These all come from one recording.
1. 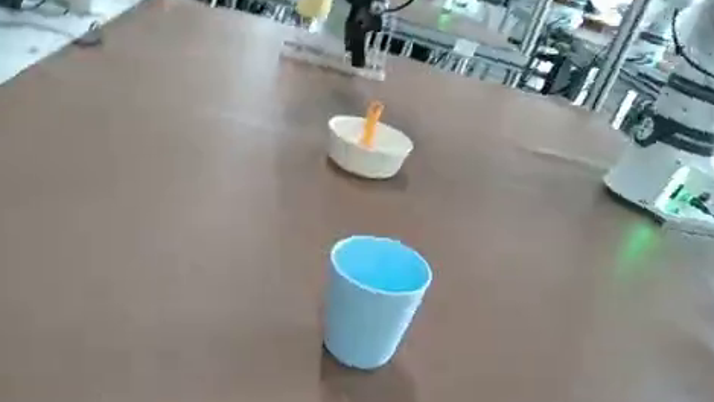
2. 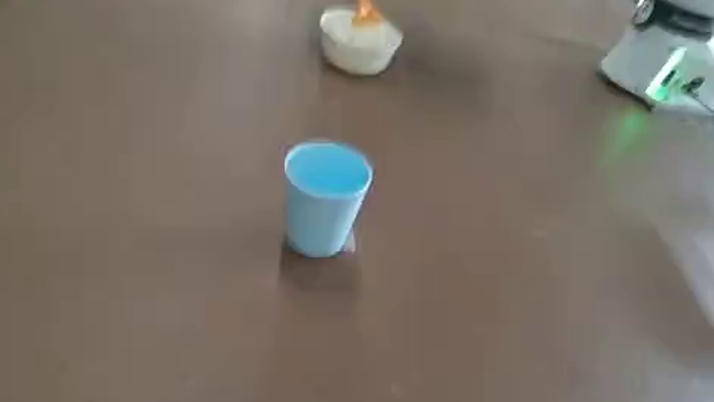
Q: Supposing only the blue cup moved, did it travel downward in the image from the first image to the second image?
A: No
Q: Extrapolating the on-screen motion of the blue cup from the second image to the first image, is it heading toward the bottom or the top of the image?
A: The bottom
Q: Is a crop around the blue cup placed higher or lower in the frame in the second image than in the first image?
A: Higher
